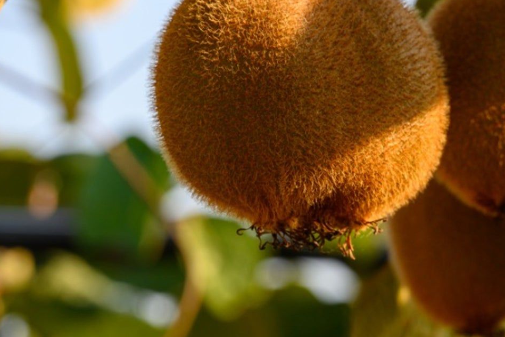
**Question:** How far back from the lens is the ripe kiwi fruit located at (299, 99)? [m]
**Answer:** 0.302

